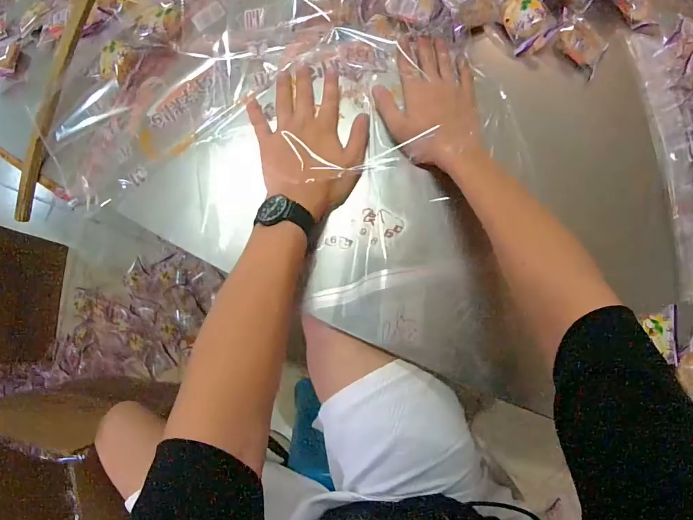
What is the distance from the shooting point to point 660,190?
421 mm

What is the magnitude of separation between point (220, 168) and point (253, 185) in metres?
0.04

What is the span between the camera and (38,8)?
0.44 m

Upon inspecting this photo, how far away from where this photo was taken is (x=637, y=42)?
462 millimetres

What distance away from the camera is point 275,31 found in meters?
0.44

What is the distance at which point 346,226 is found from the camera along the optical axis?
435mm

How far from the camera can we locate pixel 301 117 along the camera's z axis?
43.2cm

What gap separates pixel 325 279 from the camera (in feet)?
1.43

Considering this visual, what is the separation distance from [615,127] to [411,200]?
0.28 metres

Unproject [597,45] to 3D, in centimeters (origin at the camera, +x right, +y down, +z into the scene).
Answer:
(32.2, -27.1, 42.5)

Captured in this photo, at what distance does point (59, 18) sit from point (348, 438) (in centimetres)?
68.2

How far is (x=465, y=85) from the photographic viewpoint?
0.44m

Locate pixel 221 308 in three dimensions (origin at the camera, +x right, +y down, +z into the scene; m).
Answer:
(-0.094, 0.037, 0.313)

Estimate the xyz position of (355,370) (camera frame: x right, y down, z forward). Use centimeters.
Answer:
(0.9, 11.7, 44.6)

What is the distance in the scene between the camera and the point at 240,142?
0.43 m
